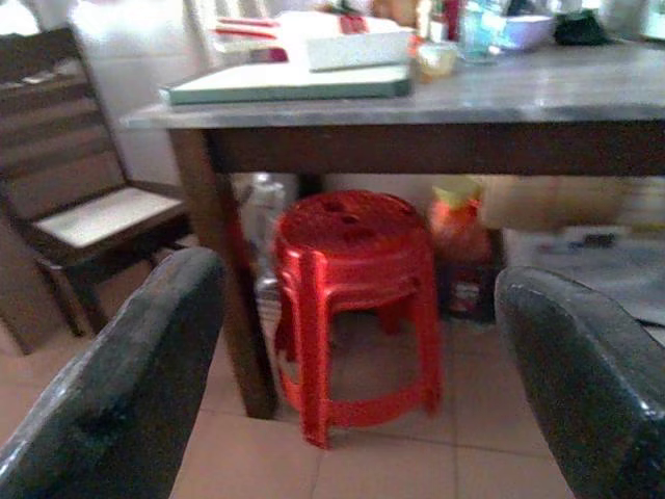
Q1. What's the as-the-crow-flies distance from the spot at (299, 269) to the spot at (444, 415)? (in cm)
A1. 47.7 cm

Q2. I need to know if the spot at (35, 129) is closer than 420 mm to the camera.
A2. no

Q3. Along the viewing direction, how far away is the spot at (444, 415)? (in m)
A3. 0.893 m

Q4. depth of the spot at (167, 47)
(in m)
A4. 1.105 m

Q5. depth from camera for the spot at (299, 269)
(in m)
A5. 0.688 m

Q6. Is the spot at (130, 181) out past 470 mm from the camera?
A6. yes

